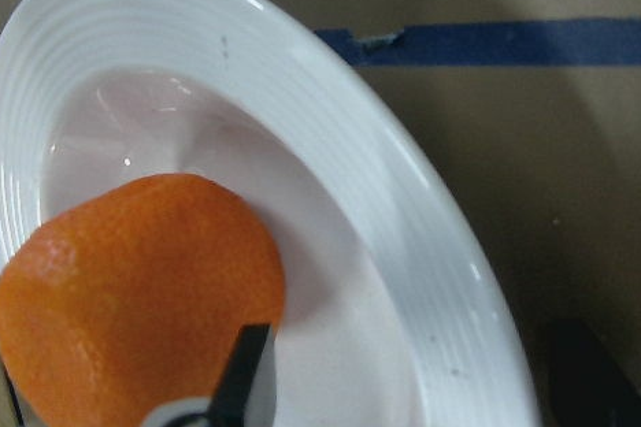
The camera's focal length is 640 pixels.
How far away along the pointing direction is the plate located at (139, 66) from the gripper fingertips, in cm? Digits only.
2.3
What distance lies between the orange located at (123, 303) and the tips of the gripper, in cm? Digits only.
7.1
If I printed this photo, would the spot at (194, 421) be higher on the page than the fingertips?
no
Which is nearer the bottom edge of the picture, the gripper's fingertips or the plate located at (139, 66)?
the gripper's fingertips
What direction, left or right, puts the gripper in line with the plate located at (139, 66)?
left
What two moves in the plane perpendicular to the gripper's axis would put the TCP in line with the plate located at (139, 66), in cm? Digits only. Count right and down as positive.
(-7.3, -7.1)
